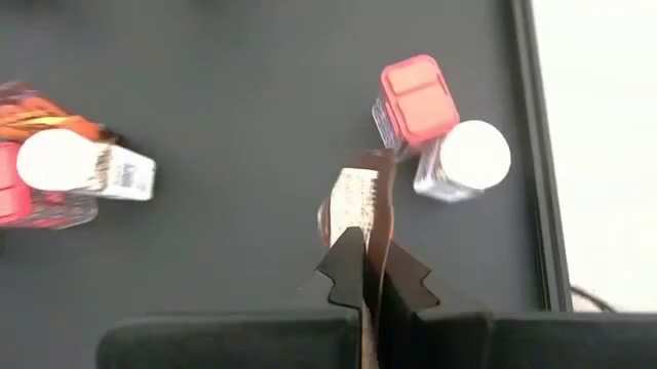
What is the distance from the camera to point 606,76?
0.35 metres

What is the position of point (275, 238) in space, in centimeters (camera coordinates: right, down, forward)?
(-5.3, 5.3, 33.4)

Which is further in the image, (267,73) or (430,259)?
(267,73)

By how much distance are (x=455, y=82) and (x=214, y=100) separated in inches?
10.17

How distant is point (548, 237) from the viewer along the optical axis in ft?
1.04

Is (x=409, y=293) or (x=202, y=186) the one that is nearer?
(x=409, y=293)

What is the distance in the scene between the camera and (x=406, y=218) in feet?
1.09

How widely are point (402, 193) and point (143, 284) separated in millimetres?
276

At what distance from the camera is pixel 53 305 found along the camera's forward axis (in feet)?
1.08

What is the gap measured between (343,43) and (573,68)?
0.809 feet

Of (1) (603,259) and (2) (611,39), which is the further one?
(2) (611,39)

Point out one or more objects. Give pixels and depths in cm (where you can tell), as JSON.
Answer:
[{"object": "brown spice pouch", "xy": [357, 200], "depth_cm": 10.9}, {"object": "white-lidded clear jar", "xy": [467, 159]}, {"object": "pink box", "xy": [418, 97], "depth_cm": 26.6}]

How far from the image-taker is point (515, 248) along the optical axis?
12.83 inches

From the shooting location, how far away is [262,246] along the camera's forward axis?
1.095 ft

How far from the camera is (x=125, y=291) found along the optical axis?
0.33m

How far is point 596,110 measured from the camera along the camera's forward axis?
0.35 m

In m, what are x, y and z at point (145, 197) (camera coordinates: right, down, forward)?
(-0.180, 0.012, 0.325)

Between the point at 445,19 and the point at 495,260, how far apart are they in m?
0.26
